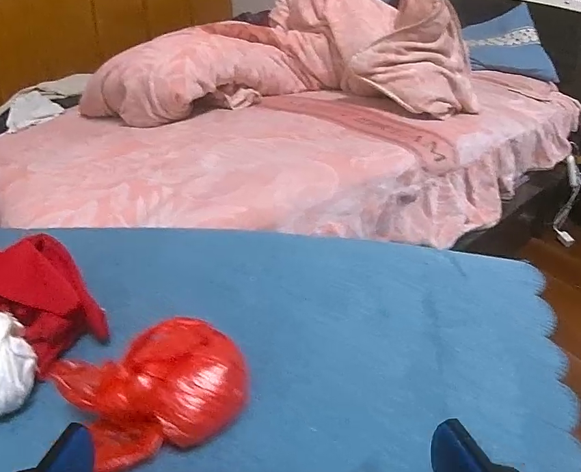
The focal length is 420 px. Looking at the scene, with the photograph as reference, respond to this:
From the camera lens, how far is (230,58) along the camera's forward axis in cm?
90.9

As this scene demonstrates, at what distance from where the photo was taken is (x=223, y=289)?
0.840 ft

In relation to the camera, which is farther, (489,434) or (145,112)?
(145,112)

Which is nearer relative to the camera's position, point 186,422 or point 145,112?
point 186,422

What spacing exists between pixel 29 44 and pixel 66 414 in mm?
3021

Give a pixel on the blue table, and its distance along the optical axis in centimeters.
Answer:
(331, 331), 22.1 centimeters

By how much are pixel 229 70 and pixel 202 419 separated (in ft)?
2.918

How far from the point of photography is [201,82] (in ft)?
2.786

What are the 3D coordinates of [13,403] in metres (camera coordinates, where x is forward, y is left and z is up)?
(0.160, 0.135, -0.077)

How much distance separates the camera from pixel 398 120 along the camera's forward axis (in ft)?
2.767

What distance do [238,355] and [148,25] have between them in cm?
331.0

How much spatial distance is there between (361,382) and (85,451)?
13.4cm

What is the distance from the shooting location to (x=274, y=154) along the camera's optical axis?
649 mm

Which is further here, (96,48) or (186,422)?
(96,48)

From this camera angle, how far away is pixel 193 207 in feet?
1.633

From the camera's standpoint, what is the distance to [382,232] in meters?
0.670

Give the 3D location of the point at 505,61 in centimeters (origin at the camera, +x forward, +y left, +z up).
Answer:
(146.5, -88.0, 75.2)

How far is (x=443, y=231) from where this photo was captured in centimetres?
75.6
